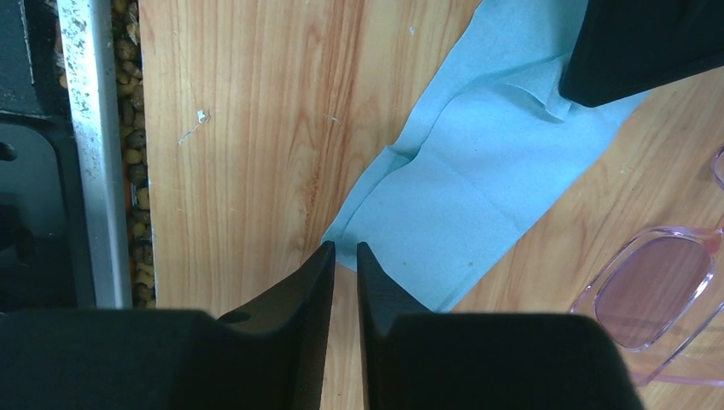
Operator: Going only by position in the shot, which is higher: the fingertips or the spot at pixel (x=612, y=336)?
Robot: The fingertips.
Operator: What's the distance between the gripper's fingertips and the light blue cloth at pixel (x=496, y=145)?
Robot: 7.2 cm.
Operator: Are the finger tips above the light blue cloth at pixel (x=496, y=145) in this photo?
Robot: No.
